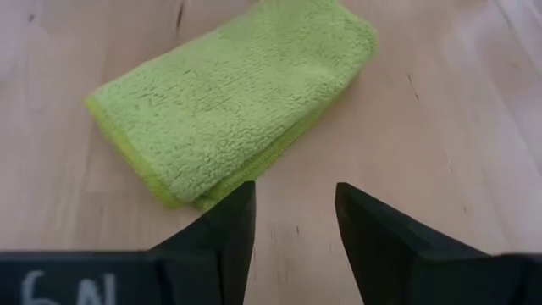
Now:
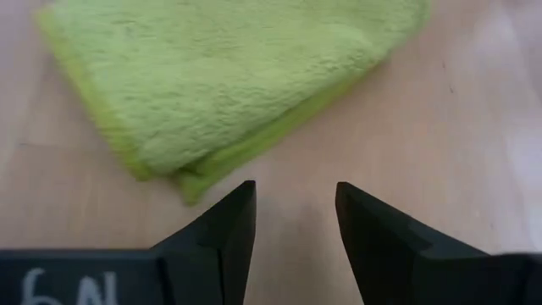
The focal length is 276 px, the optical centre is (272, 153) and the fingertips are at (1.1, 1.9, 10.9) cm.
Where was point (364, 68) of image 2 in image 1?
[331, 95]
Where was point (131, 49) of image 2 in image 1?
[153, 115]
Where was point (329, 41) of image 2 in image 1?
[300, 80]
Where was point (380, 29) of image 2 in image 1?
[340, 64]
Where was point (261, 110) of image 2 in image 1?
[252, 144]
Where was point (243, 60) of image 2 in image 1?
[234, 108]
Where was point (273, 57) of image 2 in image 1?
[258, 101]
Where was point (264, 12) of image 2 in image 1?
[246, 66]
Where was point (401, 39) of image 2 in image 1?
[360, 67]
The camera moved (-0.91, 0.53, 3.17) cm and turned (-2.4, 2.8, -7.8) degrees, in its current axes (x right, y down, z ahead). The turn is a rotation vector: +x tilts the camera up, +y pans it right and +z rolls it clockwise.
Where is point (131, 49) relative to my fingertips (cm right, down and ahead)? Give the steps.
In image 1: (153, 115)
Lens distortion: small
Corrected for the turn = (153, 115) rotated by (2.4, -2.8, 7.8) degrees = (143, 85)
Shift in y = 85 − 49 = 36 px
Pixels from centre = 85 − 153 = -68 px
Depth = (focal length × move down − pixels from centre × move ahead) ÷ shift = (276 × 0.53 − (-68) × 3.17) ÷ 36 = (146.28 − (-215.56)) ÷ 36 = 361.84 ÷ 36 = 10.1 cm
Right of the camera = (x − centre x) × depth ÷ focal length = (131 − 272) × 10.1 ÷ 276 = -5.2 cm
Down from the camera = (y − centre y) × depth ÷ focal length = (49 − 153) × 10.1 ÷ 276 = -3.8 cm
From the fingertips = (right, down, depth) − fingertips = (-5.2, -3.8, 10.1) − (1.1, 1.9, 10.9) = (-6.3, -5.7, -0.8) cm
Would closing now pinch that exact spot? no
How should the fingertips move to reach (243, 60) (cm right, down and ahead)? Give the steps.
In image 1: (234, 108)
Lens distortion: small
Corrected for the turn = (234, 108) rotated by (2.4, -2.8, 7.8) degrees = (227, 90)
Shift in y = 90 − 60 = 30 px
Pixels from centre = 90 − 153 = -63 px
Depth = (focal length × move down − pixels from centre × move ahead) ÷ shift = (276 × 0.53 − (-63) × 3.17) ÷ 30 = (146.28 − (-199.71)) ÷ 30 = 345.99 ÷ 30 = 11.5 cm
Right of the camera = (x − centre x) × depth ÷ focal length = (243 − 272) × 11.5 ÷ 276 = -1.2 cm
Down from the camera = (y − centre y) × depth ÷ focal length = (60 − 153) × 11.5 ÷ 276 = -3.9 cm
From the fingertips = (right, down, depth) − fingertips = (-1.2, -3.9, 11.5) − (1.1, 1.9, 10.9) = (-2.3, -5.8, 0.6) cm
Would closing now pinch that exact spot? no
